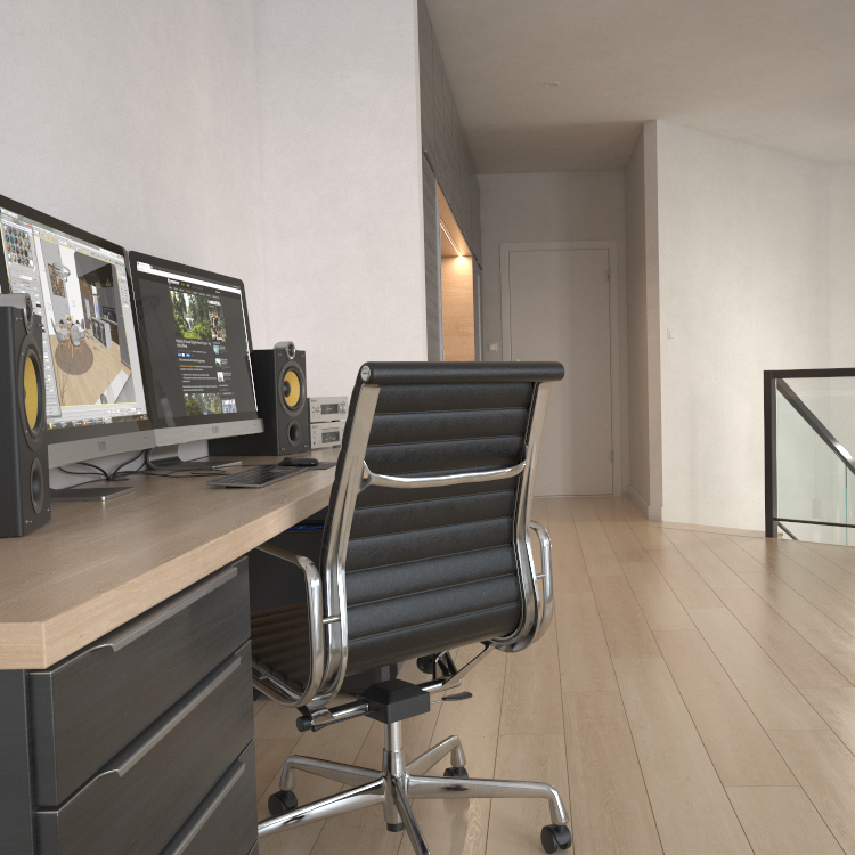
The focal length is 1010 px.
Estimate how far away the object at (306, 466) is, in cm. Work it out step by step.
Edge pixels: (277, 463), (334, 467)
Real size ≈ 14.9 cm
Size in pixels = √((334 - 277)² + (467 - 463)²) = 57 px
Depth = focal length · real size / size in pixels = 1010 · 14.9 / 57 = 264.0 cm
